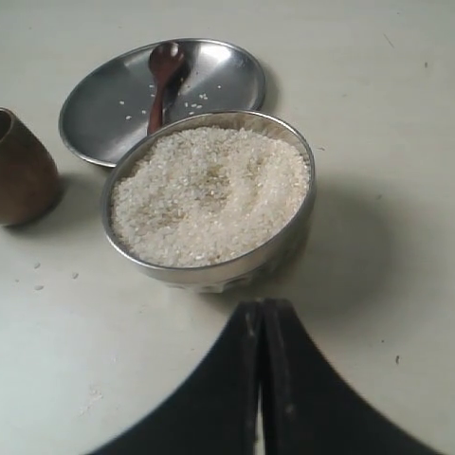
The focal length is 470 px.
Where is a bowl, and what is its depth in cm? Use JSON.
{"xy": [235, 272], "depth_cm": 25.7}
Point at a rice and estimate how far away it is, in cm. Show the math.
Pixel: (209, 193)
Edge pixels: (112, 197), (303, 197)
Size in the image = 303 − 112 = 191 px
Physical size ≈ 12.4 cm
Distance = focal length × physical size / size in the image = 470 × 12.4 / 191 = 30.5 cm
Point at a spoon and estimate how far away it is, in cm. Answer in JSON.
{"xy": [166, 59], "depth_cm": 49.7}
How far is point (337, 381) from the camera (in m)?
0.080
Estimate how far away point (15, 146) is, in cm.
34.9
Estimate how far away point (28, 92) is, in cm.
53.6
